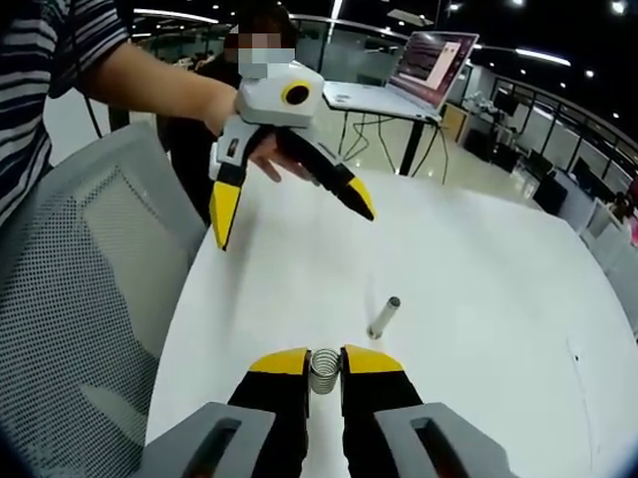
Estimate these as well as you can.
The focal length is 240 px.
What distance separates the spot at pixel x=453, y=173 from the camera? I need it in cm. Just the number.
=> 283.7
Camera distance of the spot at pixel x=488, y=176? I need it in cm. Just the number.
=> 316.2
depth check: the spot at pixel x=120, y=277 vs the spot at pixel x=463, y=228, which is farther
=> spot at pixel x=463, y=228
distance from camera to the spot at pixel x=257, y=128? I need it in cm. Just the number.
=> 21.1
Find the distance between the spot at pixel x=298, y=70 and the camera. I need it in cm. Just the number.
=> 17.9
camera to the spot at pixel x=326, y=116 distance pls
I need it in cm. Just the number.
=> 319.4
